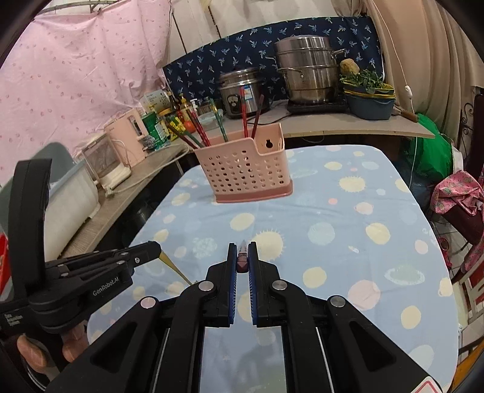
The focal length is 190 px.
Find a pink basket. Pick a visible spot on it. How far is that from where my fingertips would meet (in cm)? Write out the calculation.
Where the fingertips would meet: pixel (244, 254), depth ~ 12.9 cm
Pink basket: pixel (244, 169), depth ~ 38.2 cm
Ahead = object depth - fingertip depth = 38.2 - 12.9 = 25.3 cm
Right of the fingertips ~ 0.1 cm
Down from the fingertips ~ -10.5 cm
Total distance = sqrt(ahead**2 + right**2 + down**2) = sqrt(25.3**2 + 0.1**2 + (-10.5)**2) = 27.4 cm
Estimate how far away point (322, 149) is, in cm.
52.6
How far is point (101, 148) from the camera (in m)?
0.660
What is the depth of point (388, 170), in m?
0.369
